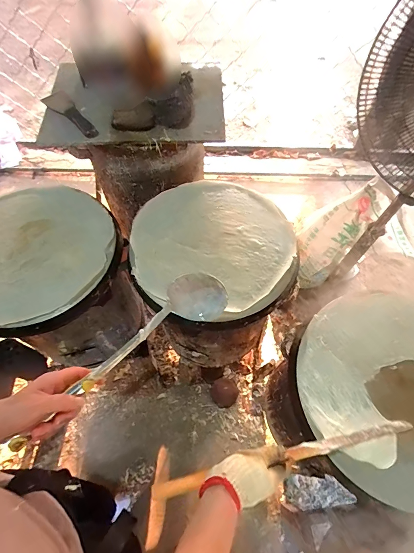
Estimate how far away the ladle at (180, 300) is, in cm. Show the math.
Edge pixels: (8, 444), (227, 298)
Real span ≈ 38.8 cm
Span in the image = √((227 - 8)² + (444 - 298)²) = 263 px
Focal length ≈ 310 px
Depth = focal length × real span / span in the image = 310 × 38.8 / 263 = 45.7 cm
